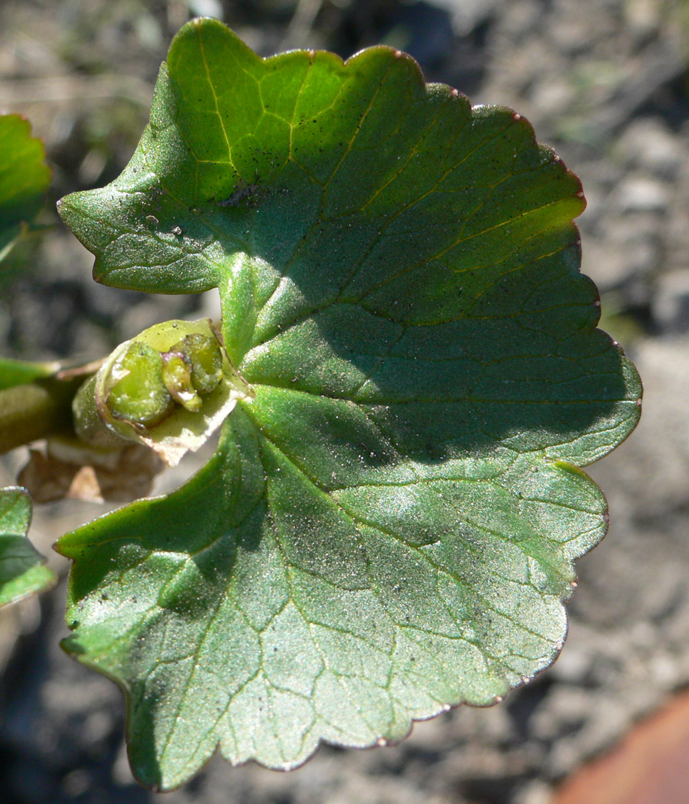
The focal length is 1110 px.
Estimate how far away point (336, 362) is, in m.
0.058
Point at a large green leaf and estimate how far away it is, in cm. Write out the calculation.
Pixel: (352, 408)
Edge pixels: (296, 763), (380, 48)
Apparent size = √((380 - 296)² + (763 - 48)²) = 720 px
True size ≈ 3.7 cm
Distance = focal length × true size / apparent size = 1110 × 3.7 / 720 = 5.7 cm
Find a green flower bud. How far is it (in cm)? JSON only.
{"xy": [161, 390], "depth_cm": 5.7}
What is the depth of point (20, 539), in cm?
5.4
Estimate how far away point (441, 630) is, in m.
0.057
